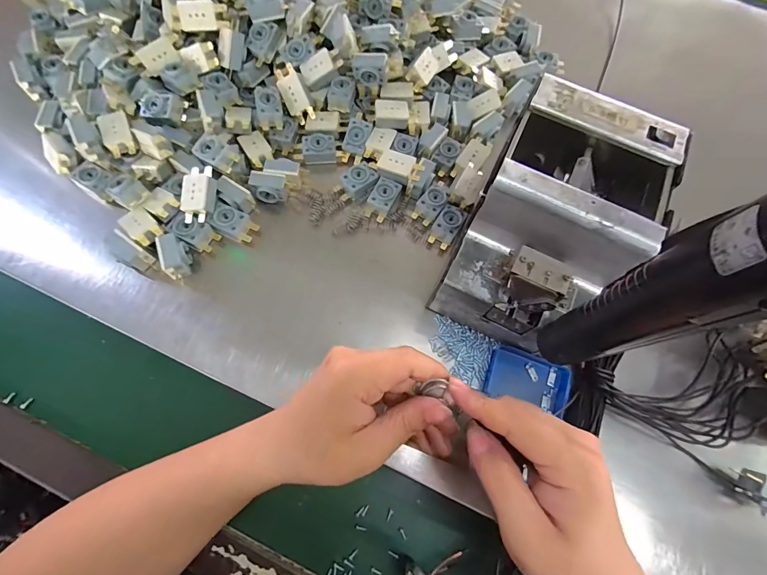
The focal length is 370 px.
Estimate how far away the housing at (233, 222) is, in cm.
37.8
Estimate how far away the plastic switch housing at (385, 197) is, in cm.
39.9
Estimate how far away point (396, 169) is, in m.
0.393
